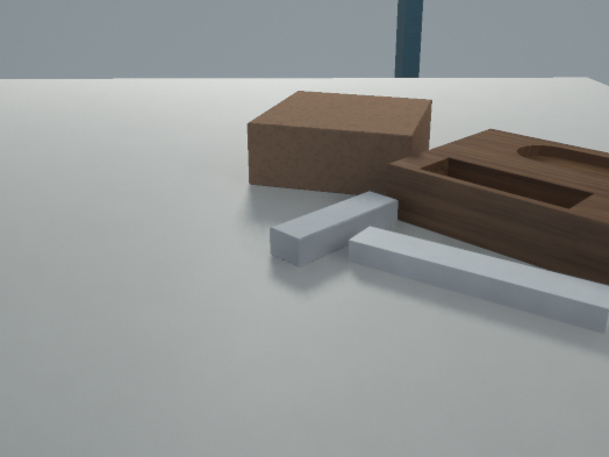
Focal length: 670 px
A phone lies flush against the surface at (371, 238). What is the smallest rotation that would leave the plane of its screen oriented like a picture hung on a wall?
roughly 89 deg
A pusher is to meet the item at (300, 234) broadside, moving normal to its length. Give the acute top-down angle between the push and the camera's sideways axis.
roughly 46 deg
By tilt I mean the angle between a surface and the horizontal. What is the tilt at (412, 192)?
roughly 90 deg
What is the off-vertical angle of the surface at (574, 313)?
roughly 0 deg
